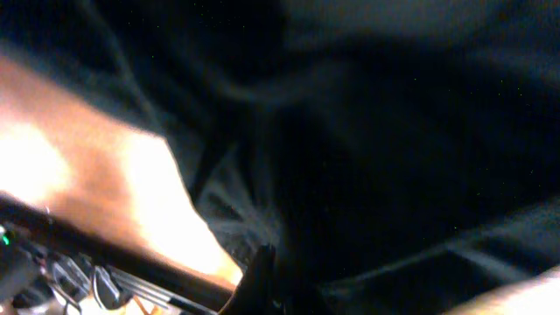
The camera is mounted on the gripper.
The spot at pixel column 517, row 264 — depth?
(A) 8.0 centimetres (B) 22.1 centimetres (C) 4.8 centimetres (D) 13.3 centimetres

(D) 13.3 centimetres

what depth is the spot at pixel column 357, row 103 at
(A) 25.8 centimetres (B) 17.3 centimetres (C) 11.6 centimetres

(C) 11.6 centimetres

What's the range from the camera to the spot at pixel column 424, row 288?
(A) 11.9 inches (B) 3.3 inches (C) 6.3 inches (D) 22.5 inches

(C) 6.3 inches

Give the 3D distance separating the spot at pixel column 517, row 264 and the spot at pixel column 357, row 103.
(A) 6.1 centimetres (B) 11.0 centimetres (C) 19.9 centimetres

(B) 11.0 centimetres

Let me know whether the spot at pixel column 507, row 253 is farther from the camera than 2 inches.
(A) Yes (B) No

(A) Yes

